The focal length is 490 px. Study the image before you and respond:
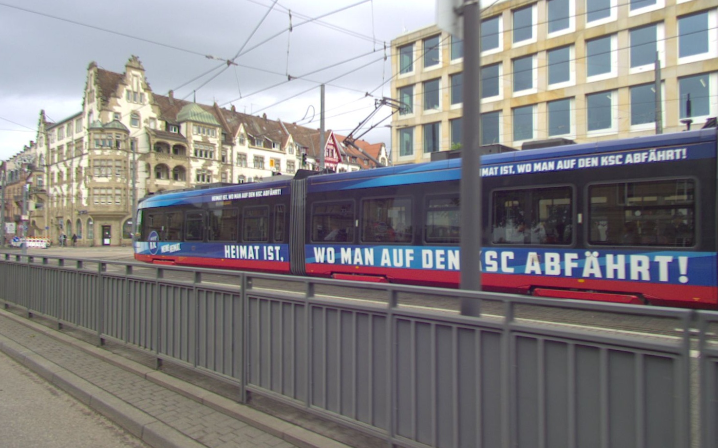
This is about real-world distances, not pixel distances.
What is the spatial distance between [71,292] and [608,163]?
9091mm

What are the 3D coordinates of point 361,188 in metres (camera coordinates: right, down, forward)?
(0.07, -0.97, 13.46)

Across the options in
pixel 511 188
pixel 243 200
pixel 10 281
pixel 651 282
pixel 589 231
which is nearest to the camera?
pixel 10 281

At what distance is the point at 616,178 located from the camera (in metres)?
9.08

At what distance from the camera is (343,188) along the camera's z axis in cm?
1392

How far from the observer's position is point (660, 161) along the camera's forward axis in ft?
28.4

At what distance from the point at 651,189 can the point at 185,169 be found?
67558mm

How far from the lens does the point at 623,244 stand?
895cm

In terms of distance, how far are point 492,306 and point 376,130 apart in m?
6.97

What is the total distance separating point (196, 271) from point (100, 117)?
5475cm

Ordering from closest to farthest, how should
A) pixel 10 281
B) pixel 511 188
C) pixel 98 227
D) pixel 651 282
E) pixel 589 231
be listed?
pixel 10 281 < pixel 651 282 < pixel 589 231 < pixel 511 188 < pixel 98 227

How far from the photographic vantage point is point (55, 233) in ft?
249

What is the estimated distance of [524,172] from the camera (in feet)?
33.9

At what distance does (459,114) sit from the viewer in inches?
101

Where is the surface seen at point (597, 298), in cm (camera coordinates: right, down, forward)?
(455, 138, 924)

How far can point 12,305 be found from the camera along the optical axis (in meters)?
8.01

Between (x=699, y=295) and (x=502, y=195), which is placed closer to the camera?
(x=699, y=295)

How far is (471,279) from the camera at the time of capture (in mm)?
11078

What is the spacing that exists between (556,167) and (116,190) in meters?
64.9

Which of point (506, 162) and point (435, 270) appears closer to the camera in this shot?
point (506, 162)

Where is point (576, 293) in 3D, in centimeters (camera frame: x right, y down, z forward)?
(425, 132, 947)

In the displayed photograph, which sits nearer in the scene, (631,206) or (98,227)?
(631,206)

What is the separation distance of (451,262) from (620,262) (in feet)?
11.8
